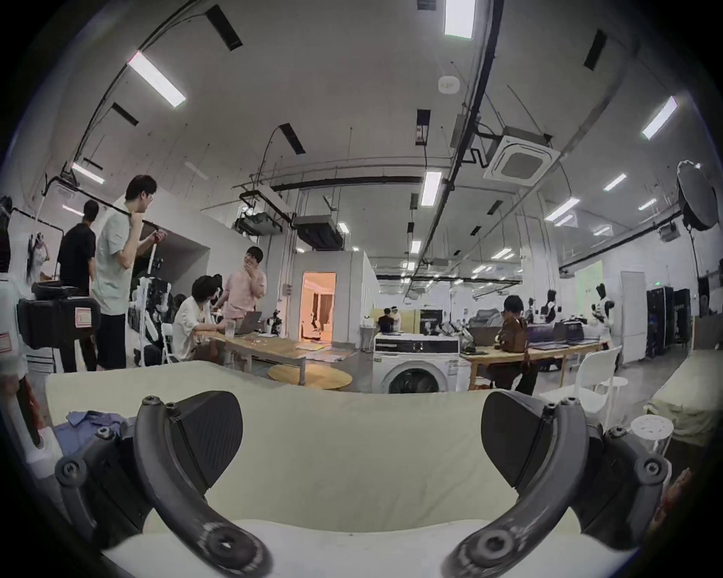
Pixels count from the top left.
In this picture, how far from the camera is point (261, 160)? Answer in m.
5.043 m
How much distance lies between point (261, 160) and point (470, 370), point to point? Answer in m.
6.767 m
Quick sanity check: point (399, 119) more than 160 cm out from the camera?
Yes
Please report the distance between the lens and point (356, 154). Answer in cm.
493.4 cm
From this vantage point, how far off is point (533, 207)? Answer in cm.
496.1 cm
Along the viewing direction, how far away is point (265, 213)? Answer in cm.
516.9 cm
